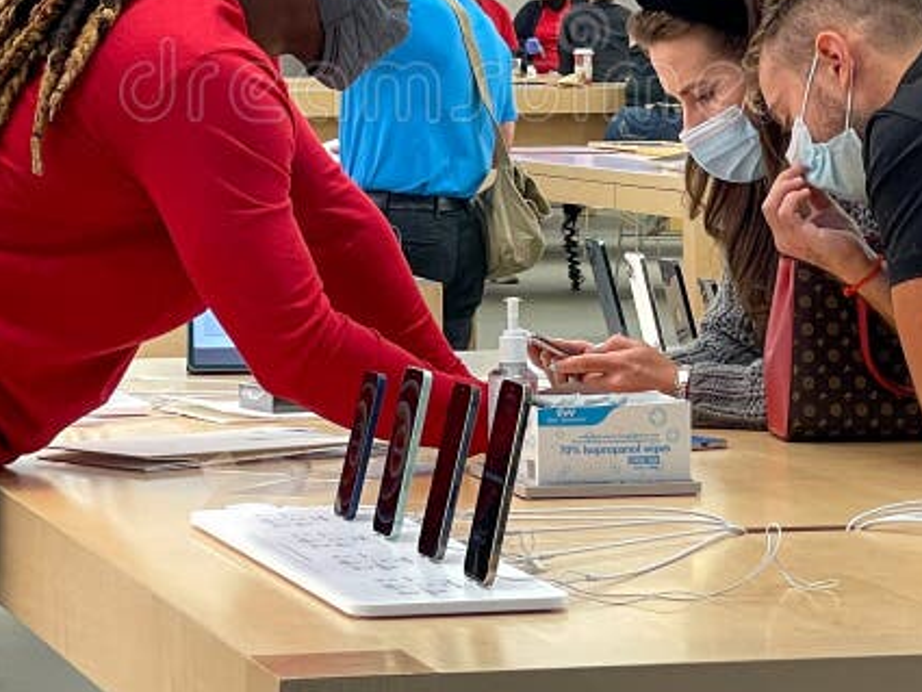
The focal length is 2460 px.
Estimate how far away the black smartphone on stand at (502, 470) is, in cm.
178.5
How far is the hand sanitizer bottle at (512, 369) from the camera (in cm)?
247.7
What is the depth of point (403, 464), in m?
1.978
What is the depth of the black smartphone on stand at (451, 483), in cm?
186.8
